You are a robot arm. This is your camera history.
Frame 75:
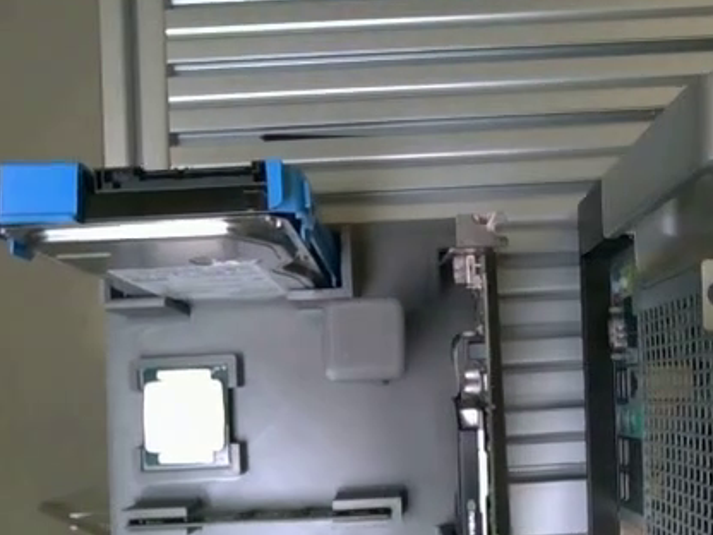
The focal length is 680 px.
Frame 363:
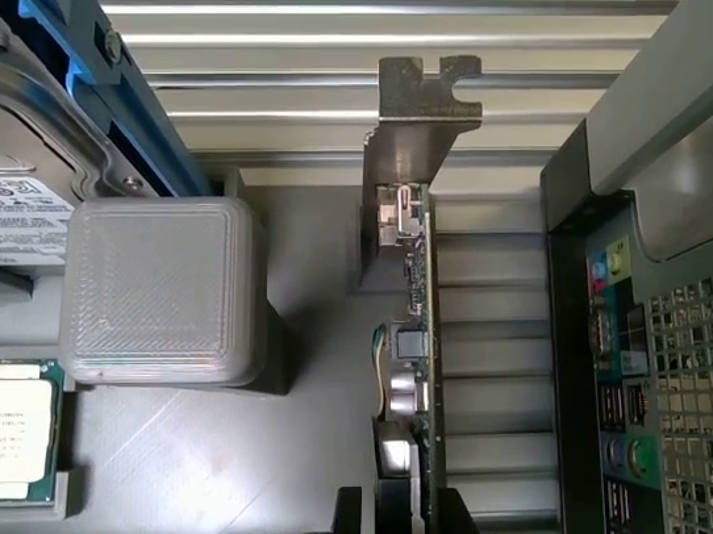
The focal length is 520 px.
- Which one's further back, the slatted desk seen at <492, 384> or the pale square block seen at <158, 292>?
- the slatted desk
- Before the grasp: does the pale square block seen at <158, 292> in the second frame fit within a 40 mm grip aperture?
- yes
